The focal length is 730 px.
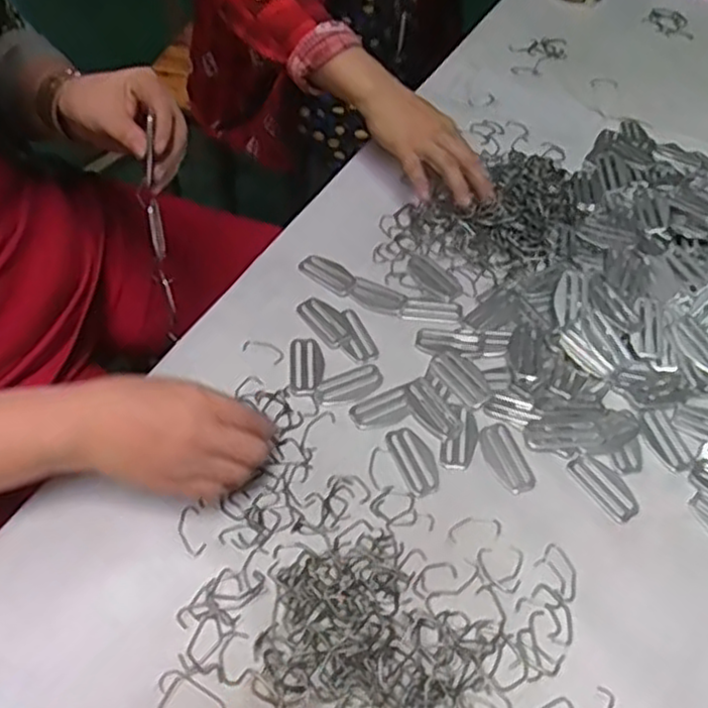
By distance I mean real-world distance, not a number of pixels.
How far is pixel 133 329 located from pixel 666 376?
54.6cm

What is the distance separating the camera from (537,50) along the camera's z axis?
3.227 ft

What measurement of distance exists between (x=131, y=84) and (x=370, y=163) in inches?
11.49

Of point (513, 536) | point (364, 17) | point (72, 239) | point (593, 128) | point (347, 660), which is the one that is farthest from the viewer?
point (364, 17)

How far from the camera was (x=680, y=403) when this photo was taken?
1.989 feet

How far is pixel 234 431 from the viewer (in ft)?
1.578

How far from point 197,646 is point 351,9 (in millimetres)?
834

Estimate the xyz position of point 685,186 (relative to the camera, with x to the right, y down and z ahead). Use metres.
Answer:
(0.347, -0.176, 0.763)

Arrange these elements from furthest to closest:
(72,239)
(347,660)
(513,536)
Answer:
(72,239) → (513,536) → (347,660)

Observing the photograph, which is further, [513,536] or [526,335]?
[526,335]

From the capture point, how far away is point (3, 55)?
70.8 cm

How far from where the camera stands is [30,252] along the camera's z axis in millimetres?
649

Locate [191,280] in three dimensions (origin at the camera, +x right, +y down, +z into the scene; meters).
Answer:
(-0.194, -0.087, 0.870)

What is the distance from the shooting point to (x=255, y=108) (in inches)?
41.91

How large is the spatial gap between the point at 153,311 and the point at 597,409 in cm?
49.2

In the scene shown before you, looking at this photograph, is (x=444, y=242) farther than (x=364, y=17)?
No

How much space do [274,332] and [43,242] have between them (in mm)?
232

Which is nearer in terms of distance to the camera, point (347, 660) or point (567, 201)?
point (347, 660)

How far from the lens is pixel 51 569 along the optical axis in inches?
19.88

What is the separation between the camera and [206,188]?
1548mm

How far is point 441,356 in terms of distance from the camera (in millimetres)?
626

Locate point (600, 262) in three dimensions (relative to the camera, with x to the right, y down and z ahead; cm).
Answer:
(23.8, -8.8, 70.4)

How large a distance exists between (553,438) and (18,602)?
40.7 centimetres
